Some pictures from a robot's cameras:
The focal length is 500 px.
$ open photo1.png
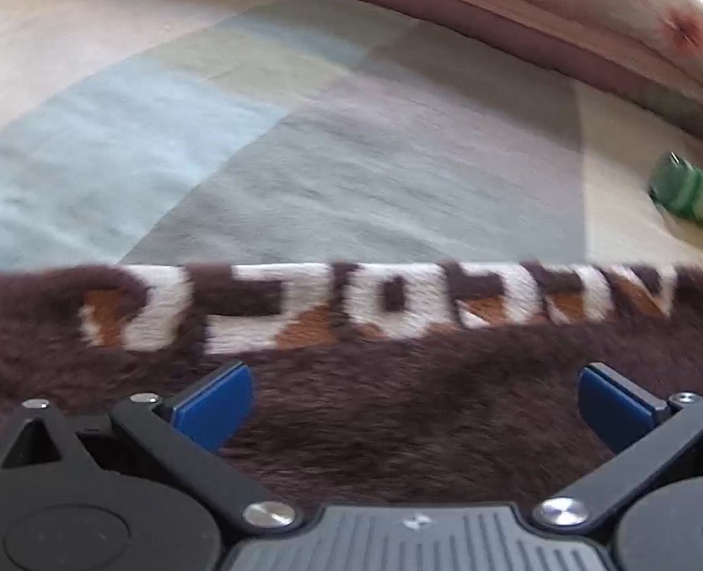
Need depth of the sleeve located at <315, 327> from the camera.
20.9cm
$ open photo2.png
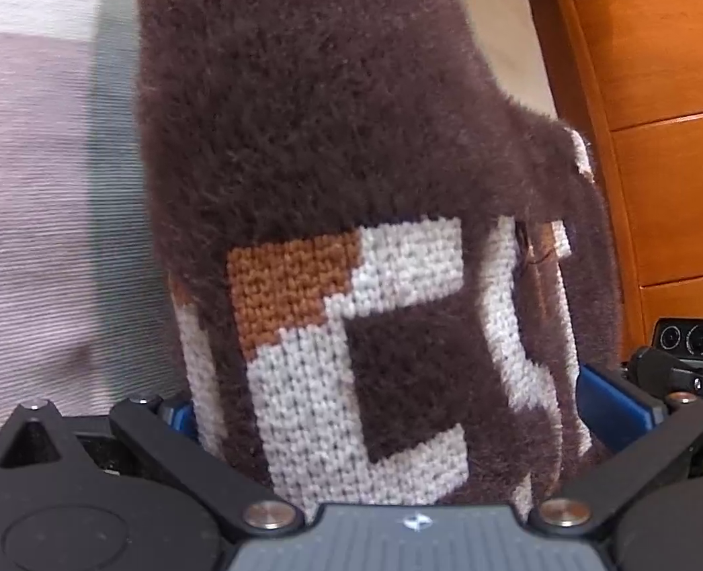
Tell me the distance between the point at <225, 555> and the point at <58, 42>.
16.1cm
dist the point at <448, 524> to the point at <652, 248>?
69.8cm
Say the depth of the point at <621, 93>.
62.2cm
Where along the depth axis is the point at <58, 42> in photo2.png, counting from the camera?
13.3cm
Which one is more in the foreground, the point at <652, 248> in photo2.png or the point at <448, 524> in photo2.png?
The point at <448, 524> in photo2.png
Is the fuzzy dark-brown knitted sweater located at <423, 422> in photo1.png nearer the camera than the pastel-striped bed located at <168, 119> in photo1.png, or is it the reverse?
The fuzzy dark-brown knitted sweater
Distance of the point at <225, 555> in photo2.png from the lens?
5.8cm
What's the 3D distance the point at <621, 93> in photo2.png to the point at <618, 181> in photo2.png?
13.7cm
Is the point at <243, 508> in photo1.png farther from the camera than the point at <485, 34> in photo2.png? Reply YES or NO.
NO
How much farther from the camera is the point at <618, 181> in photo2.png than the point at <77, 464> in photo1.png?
56.4cm
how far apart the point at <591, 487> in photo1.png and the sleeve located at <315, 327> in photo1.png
15.3cm
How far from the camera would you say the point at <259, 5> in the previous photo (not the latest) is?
55.7cm
